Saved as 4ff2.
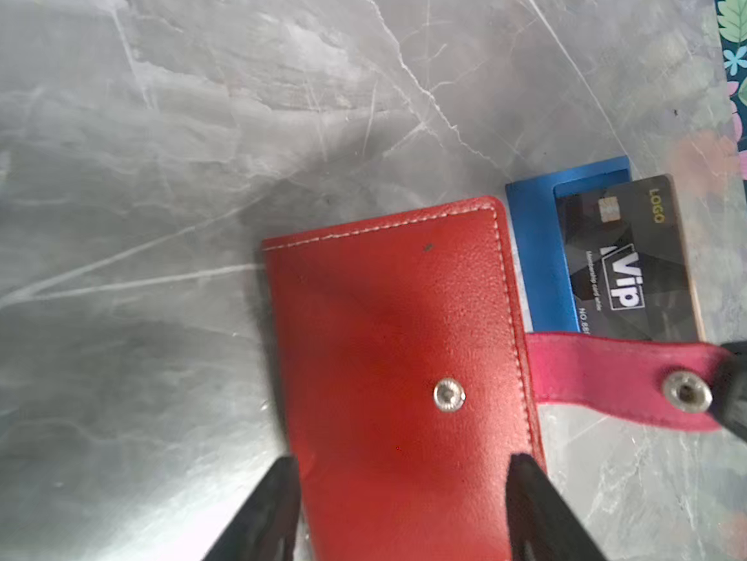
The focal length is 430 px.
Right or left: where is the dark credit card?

Right.

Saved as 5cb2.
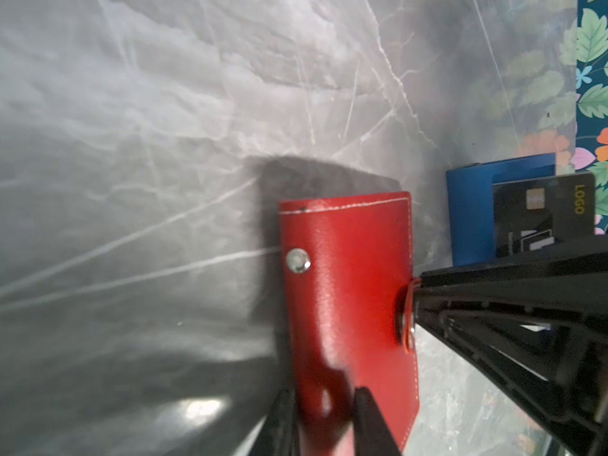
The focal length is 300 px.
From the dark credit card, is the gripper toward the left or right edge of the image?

Left.

